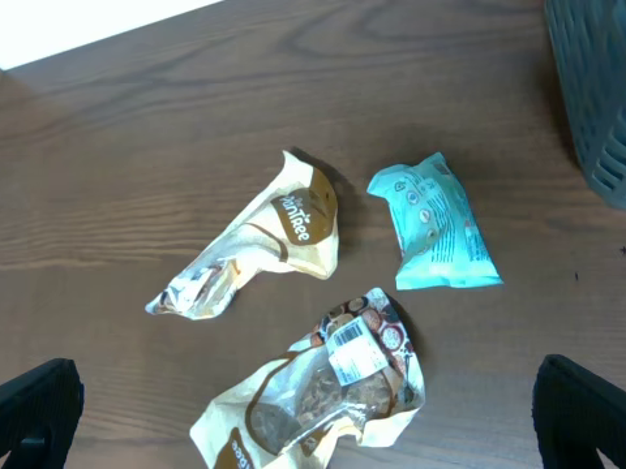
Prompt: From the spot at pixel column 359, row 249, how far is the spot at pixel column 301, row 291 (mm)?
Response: 67 millimeters

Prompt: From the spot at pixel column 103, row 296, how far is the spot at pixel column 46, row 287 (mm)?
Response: 99 millimeters

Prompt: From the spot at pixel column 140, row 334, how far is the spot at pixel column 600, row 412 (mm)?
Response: 449 millimeters

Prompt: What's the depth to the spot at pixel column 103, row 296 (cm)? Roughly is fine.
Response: 48 centimeters

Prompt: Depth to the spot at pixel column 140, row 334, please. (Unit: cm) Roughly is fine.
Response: 45 centimeters

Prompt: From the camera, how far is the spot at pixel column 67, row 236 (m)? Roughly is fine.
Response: 0.52 meters

